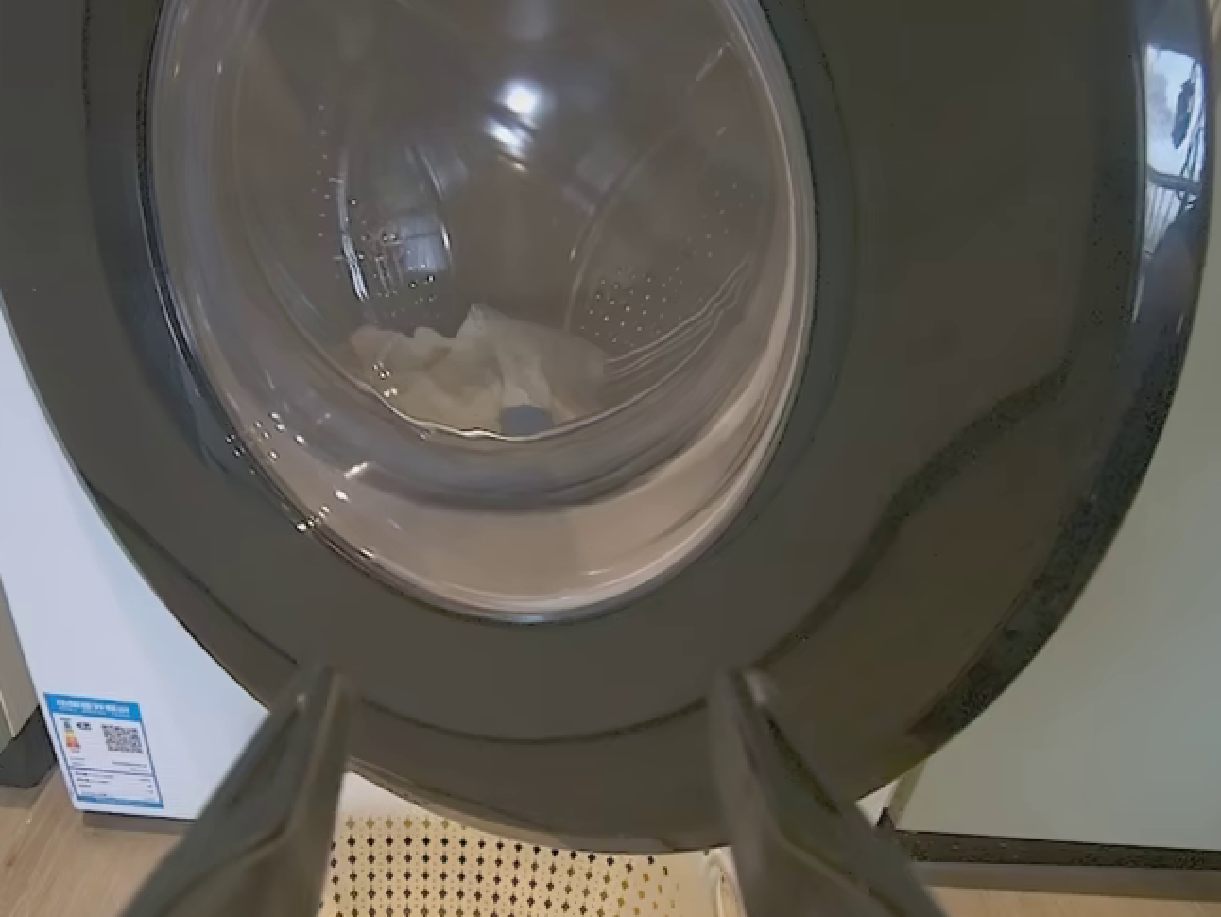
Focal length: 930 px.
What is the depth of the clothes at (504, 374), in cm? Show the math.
Real size ≈ 13.1 cm
Edge pixels: (355, 355), (599, 386)
Size in the image = √((599 − 355)² + (386 − 355)²) = 246 px
Depth = focal length × real size ÷ size in the image = 930 × 13.1 ÷ 246 = 49.5 cm
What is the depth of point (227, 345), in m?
0.481
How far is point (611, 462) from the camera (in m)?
0.511
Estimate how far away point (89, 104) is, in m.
0.399
